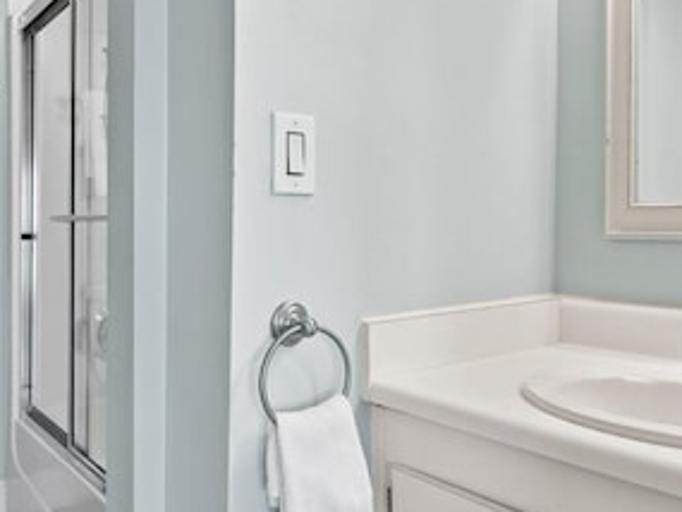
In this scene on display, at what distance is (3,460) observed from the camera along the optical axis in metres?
2.58

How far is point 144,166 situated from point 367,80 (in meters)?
0.41

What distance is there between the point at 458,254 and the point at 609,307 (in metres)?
0.38

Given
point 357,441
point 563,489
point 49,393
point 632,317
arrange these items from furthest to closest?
1. point 49,393
2. point 632,317
3. point 357,441
4. point 563,489

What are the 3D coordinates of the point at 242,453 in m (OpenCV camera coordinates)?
(-0.15, 0.30, 1.06)

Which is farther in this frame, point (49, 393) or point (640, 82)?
point (49, 393)

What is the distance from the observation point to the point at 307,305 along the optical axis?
110 cm

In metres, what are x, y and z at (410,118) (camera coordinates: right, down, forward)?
(0.13, -0.26, 1.23)

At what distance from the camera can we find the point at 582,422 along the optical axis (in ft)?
3.04

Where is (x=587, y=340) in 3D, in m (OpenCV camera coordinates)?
(0.55, 0.19, 1.48)

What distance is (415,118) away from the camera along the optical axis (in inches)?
48.7

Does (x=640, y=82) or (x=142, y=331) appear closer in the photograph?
(x=142, y=331)

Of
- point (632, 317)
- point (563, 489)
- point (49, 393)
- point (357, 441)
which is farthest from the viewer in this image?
point (49, 393)

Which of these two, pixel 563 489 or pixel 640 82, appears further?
pixel 640 82

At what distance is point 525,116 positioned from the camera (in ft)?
4.81

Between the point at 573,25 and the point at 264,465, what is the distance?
1165 millimetres

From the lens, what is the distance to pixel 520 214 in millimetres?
1467

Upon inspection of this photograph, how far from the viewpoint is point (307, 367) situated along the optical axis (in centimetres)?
112

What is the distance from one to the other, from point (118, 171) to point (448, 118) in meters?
0.62

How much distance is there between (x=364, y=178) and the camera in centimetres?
116

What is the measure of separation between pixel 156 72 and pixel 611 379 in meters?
0.95

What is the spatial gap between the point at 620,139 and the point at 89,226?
1.51m

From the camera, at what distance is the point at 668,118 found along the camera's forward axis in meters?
1.38
